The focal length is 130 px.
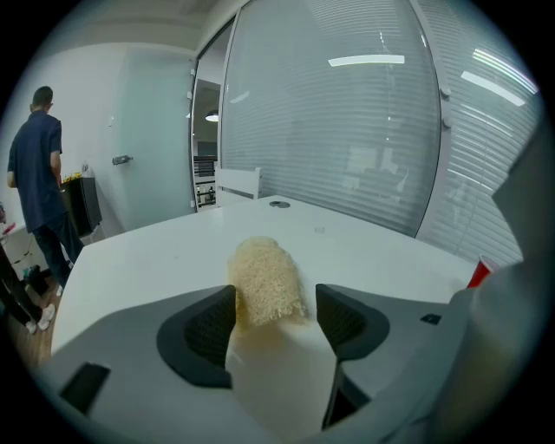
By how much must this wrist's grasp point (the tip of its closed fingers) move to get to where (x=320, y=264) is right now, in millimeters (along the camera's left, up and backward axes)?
(-54, -10, -64)

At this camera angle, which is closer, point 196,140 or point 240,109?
point 240,109

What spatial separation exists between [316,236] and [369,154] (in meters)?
0.316

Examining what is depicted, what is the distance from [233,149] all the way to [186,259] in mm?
741

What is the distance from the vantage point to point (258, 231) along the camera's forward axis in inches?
9.62

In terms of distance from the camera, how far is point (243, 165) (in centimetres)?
69.0

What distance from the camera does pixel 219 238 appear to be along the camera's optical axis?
211mm

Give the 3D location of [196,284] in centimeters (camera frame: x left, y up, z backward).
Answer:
(8.9, -7.3, -12.3)

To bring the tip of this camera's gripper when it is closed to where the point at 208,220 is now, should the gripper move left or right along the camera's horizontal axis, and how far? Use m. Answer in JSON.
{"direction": "left", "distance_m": 0.154}

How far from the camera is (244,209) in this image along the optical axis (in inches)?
13.56

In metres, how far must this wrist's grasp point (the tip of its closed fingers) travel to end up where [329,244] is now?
0.141

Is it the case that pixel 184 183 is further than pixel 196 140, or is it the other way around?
pixel 196 140

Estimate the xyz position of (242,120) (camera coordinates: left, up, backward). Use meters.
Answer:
(0.185, 0.542, -0.603)

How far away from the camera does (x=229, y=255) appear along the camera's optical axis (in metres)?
0.174

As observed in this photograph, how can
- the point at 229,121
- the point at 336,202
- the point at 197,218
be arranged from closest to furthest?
the point at 197,218, the point at 336,202, the point at 229,121

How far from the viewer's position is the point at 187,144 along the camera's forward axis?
1254 mm

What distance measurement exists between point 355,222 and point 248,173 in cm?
44.9

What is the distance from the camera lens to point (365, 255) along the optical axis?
7.59 inches

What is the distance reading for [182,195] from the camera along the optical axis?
1.405 m

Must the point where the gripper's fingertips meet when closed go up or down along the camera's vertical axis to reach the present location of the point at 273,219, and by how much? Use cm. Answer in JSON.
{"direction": "up", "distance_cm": 5.1}

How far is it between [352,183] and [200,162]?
1.848 meters

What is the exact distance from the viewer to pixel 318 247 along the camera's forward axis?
0.210 metres

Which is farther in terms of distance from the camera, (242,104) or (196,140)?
(196,140)

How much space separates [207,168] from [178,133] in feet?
2.007

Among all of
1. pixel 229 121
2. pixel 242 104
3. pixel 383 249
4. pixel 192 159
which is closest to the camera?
pixel 383 249

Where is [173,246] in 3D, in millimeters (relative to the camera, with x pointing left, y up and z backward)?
(161, -44, -172)

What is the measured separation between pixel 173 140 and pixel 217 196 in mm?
1159
